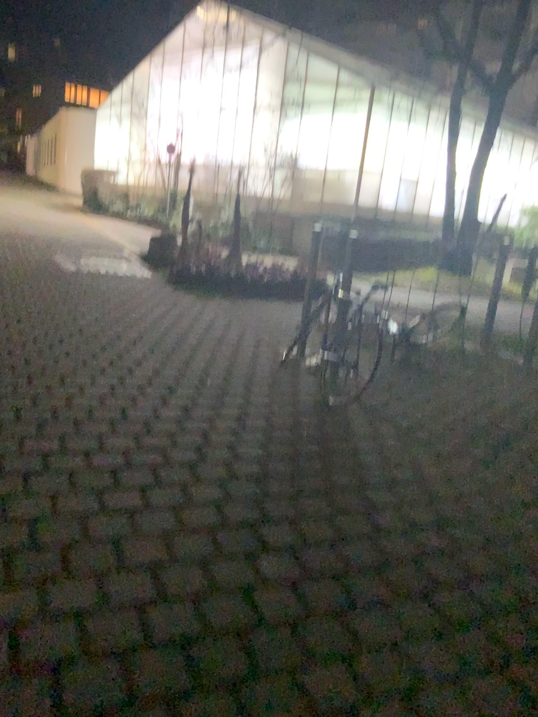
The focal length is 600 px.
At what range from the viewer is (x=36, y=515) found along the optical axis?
8.20 feet

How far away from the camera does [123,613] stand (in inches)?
79.6

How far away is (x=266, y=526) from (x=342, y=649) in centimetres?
74

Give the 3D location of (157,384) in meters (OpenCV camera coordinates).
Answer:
(-0.81, 0.24, 4.34)

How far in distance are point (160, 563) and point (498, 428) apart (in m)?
3.00

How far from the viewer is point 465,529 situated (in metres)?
2.93

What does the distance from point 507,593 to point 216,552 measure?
1217 millimetres

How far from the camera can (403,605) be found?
2.31 m

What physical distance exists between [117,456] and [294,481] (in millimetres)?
936

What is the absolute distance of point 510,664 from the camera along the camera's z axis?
2.08m

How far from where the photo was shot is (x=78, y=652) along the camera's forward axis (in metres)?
1.83

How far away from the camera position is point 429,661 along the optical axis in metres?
2.03

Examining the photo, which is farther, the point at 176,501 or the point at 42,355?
the point at 42,355

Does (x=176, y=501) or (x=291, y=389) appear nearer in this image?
(x=176, y=501)

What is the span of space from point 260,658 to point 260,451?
62.7 inches

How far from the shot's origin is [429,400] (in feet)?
16.0

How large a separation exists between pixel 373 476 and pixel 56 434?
1769mm

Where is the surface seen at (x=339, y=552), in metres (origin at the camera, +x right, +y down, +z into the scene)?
(0.31, 0.87, 2.58)

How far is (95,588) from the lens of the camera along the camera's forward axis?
2.12 m

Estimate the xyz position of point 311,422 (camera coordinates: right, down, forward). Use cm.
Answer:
(29, 49, 404)
